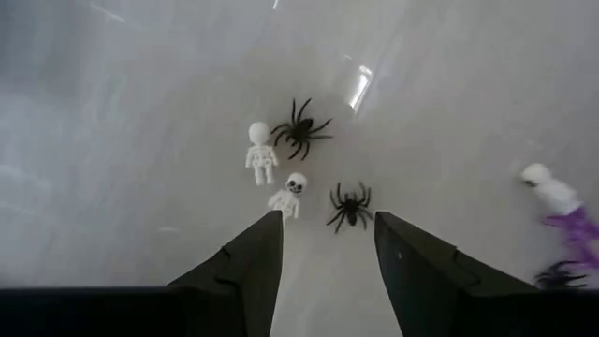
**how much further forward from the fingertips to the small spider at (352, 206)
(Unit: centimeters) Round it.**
7 cm.

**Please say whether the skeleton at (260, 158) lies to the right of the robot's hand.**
No.

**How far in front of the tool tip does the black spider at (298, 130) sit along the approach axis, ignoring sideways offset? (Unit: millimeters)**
76 mm.

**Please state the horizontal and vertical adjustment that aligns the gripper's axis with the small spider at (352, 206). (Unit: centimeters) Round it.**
2 cm right and 3 cm down.

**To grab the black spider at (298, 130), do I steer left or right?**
Left.

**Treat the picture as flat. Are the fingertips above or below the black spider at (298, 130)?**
Below.

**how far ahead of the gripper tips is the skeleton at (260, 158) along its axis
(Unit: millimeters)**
66 mm.

